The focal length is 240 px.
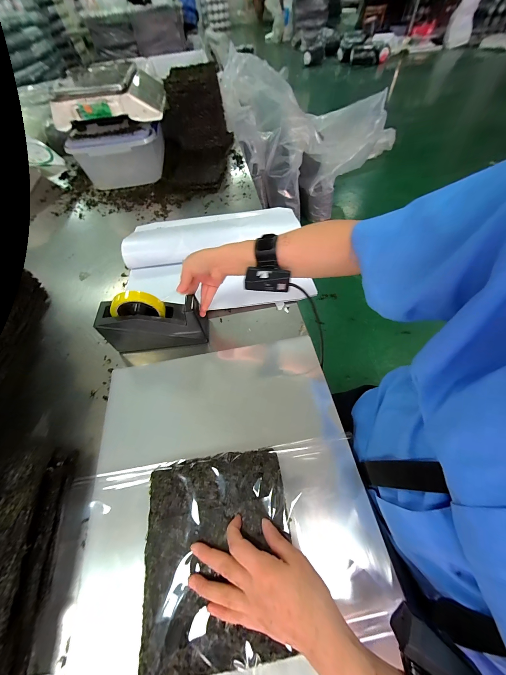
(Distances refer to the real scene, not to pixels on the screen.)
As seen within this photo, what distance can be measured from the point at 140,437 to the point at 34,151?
1184 mm

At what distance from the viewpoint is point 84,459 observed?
417mm

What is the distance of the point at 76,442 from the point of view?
1.432ft

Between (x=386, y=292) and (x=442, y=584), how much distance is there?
311 millimetres

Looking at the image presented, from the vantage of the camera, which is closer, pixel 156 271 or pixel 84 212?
pixel 156 271

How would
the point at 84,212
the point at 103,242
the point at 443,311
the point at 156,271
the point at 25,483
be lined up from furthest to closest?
the point at 84,212, the point at 103,242, the point at 156,271, the point at 25,483, the point at 443,311

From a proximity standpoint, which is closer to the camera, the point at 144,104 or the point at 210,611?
the point at 210,611

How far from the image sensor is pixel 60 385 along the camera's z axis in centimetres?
50.7

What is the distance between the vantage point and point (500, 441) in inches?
6.89

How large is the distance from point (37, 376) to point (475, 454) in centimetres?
72.3

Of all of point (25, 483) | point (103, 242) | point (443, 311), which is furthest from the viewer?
point (103, 242)

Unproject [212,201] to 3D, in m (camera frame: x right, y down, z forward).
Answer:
(-0.138, -0.470, 0.830)

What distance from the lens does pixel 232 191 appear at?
85.8 centimetres

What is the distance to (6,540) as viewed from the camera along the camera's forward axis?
12.33 inches

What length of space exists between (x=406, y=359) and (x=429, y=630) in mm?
1078

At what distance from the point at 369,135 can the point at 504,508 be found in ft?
5.96

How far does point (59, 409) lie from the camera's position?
1.533 feet

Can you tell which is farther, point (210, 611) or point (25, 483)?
point (25, 483)

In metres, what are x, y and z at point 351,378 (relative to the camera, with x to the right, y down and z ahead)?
(0.453, 0.187, 1.101)

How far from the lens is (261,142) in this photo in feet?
4.09

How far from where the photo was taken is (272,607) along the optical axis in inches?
9.59

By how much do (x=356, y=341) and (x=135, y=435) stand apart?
3.544 ft

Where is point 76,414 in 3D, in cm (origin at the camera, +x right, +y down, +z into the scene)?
(-34.1, 14.8, 46.4)
